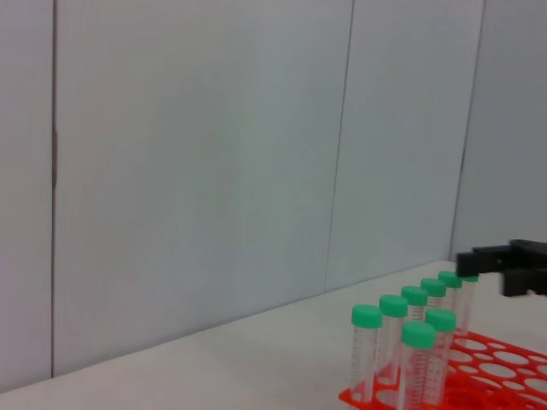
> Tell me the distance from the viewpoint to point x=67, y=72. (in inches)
around 17.3 inches
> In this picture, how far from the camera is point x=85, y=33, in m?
around 0.446 metres
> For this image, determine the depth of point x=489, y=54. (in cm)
around 94.9 centimetres
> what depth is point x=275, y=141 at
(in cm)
around 62.7 centimetres
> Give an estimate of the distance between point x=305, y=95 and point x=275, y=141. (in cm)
around 7.5 centimetres
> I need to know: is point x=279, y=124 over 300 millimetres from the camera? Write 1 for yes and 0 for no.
1
